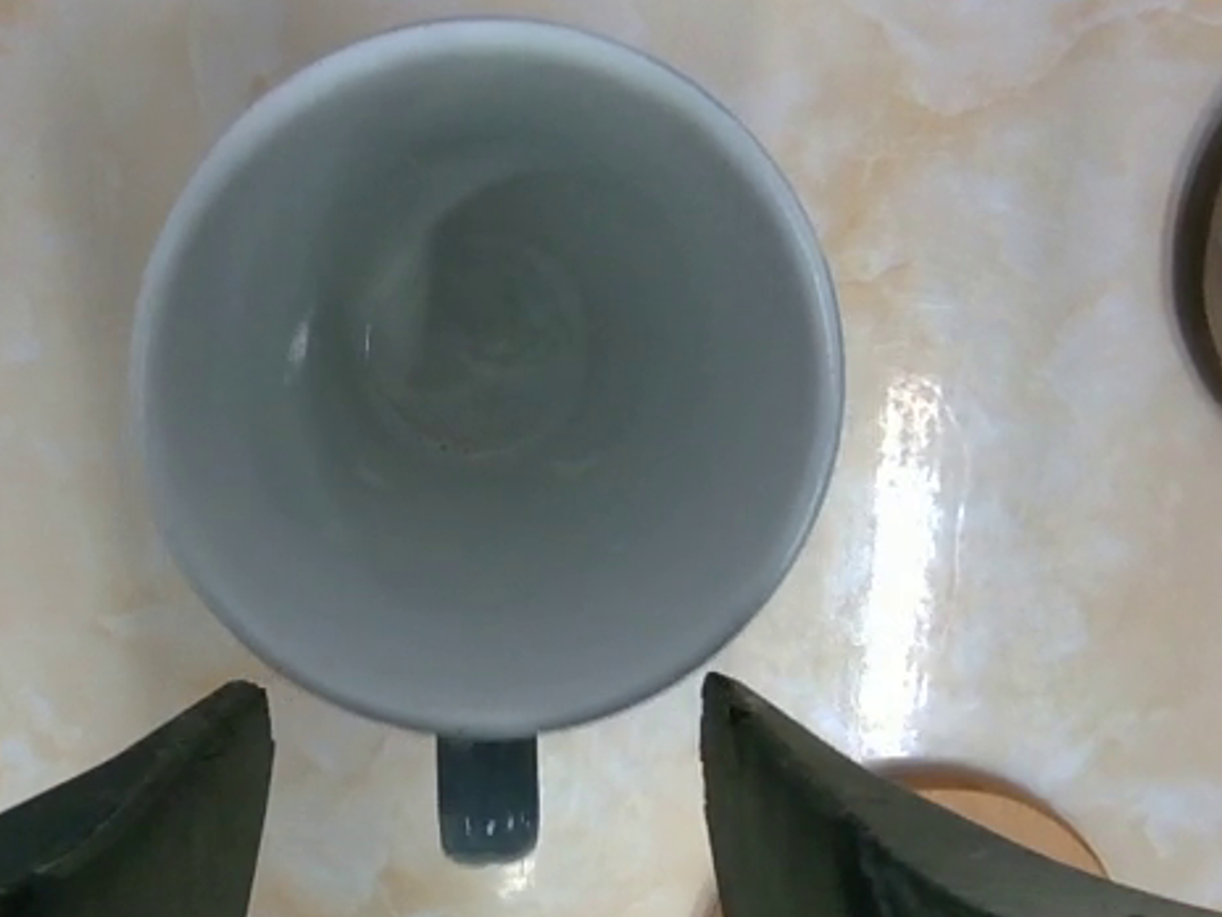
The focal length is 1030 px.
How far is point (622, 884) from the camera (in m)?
0.218
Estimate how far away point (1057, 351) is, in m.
0.191
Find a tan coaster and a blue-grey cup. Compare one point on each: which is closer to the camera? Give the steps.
Tan coaster: at (1002, 802), depth ≈ 20.8 cm
Blue-grey cup: at (488, 333), depth ≈ 18.2 cm
Compare the depths: 18.2 < 20.8
Closer: blue-grey cup
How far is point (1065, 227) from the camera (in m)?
0.185
